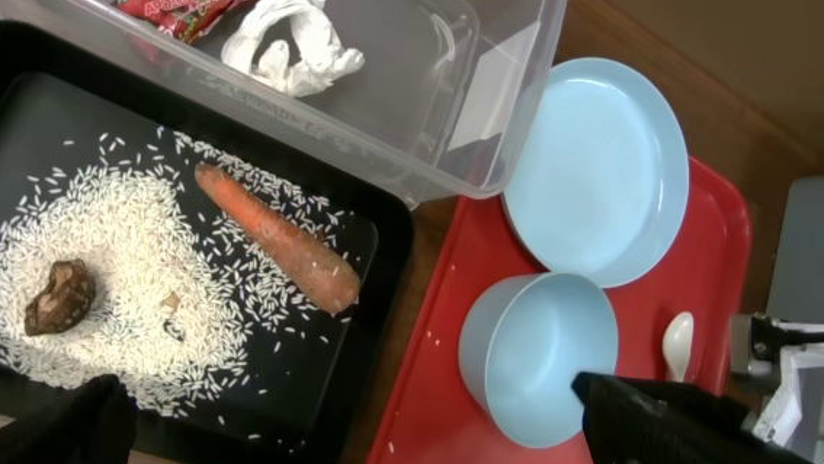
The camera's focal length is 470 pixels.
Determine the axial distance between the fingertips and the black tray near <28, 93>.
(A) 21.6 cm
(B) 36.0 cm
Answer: A
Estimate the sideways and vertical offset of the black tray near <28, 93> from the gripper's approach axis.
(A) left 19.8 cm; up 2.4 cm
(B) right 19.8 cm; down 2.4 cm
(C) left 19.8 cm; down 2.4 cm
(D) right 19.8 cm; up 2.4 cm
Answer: A
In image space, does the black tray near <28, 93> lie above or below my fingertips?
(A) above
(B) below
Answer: A
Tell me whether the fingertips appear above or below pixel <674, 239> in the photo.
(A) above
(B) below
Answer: B
